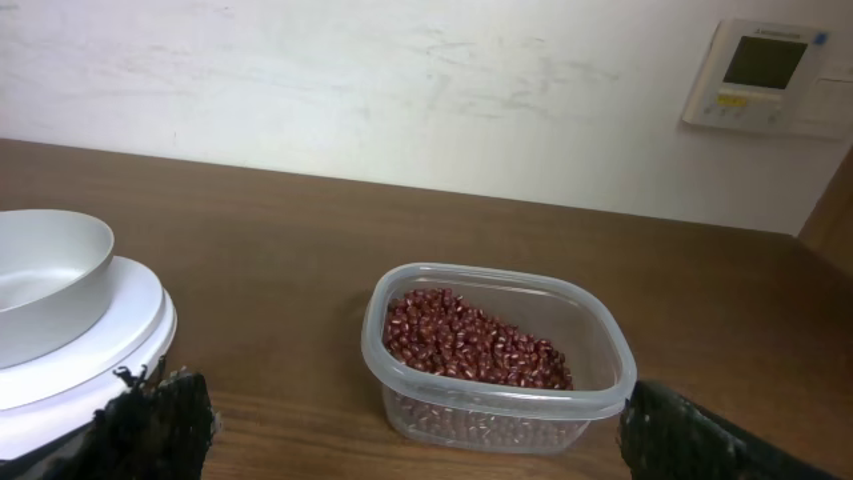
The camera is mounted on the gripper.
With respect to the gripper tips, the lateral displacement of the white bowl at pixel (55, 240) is 26.3 centimetres to the left.
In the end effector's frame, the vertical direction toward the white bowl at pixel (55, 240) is down.
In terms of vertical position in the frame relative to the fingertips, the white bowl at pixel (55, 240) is further up.
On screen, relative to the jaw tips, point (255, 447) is lower.
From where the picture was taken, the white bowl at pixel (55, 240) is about 30.5 centimetres away.
